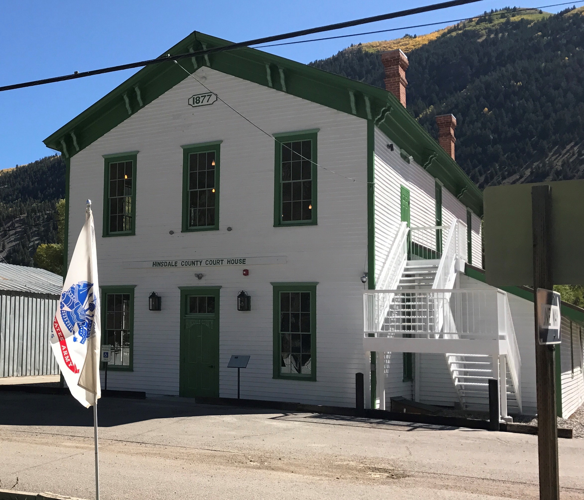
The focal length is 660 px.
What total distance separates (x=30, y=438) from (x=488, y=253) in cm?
913

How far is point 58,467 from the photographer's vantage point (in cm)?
865

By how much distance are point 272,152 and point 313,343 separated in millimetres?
4851

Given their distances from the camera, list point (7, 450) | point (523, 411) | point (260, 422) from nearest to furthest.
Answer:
point (7, 450), point (260, 422), point (523, 411)

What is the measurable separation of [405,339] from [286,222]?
13.9 feet

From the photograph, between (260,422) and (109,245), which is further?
(109,245)

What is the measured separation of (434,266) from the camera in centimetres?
1697

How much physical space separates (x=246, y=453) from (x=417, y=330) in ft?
18.4

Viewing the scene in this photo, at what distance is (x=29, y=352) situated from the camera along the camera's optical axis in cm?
2438

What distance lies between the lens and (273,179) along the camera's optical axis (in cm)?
1655

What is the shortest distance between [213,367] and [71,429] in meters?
5.45

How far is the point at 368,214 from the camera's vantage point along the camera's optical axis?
50.6 feet

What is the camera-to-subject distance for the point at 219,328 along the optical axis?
16828 millimetres

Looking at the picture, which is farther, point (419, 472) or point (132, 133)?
point (132, 133)

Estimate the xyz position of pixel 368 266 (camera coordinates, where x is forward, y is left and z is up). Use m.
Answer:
(15.31, -1.76, -0.39)

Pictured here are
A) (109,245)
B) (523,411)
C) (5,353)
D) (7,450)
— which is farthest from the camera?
(5,353)

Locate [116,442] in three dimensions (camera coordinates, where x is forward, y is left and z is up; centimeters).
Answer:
(1050, 278, -306)

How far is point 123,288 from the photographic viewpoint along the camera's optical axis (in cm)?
1814

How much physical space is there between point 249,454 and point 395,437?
2964 millimetres

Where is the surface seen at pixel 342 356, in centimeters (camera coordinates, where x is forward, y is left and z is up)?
(1540, -117, -247)

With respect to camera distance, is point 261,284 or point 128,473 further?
point 261,284

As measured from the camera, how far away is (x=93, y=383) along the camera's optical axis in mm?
6457

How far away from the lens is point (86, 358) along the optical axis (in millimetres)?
6461
